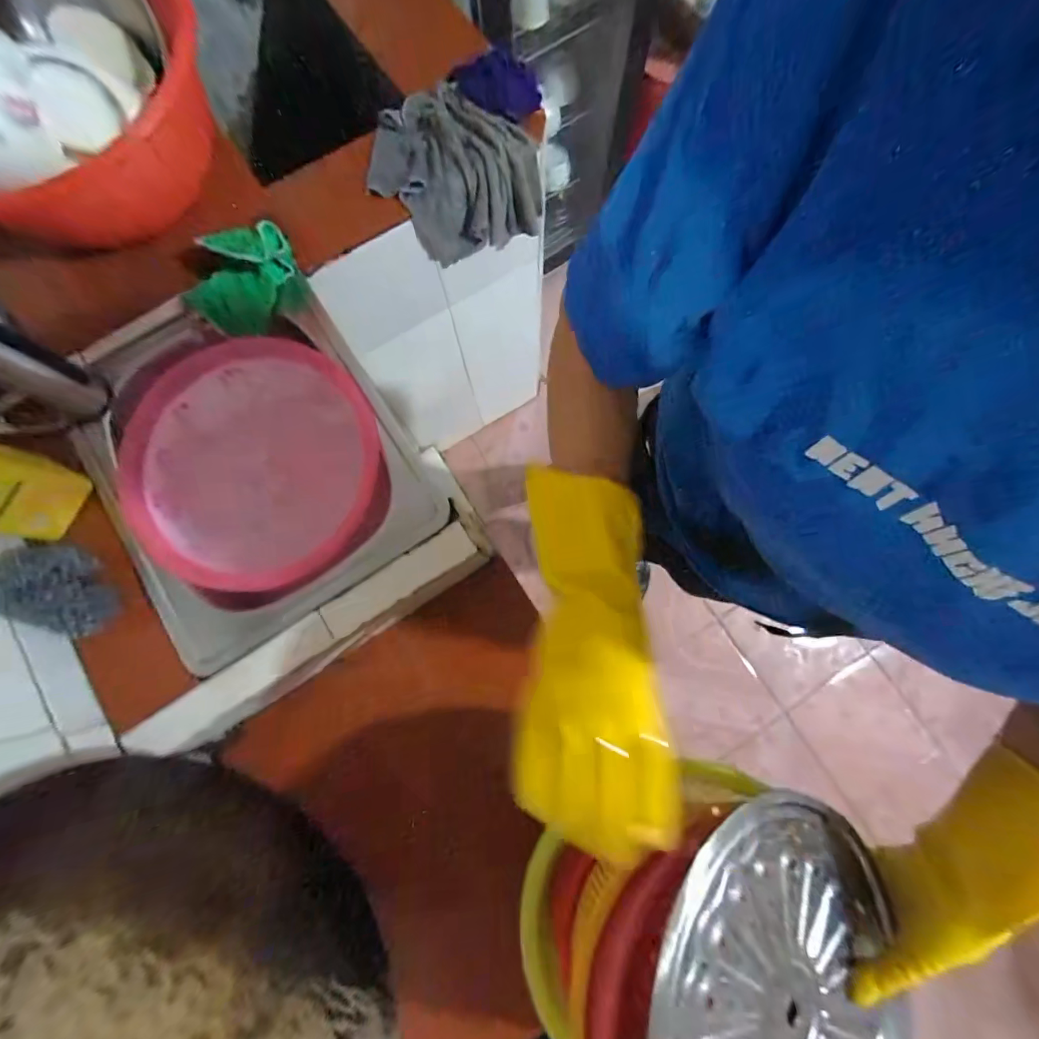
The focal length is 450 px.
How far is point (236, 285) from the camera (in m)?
0.527
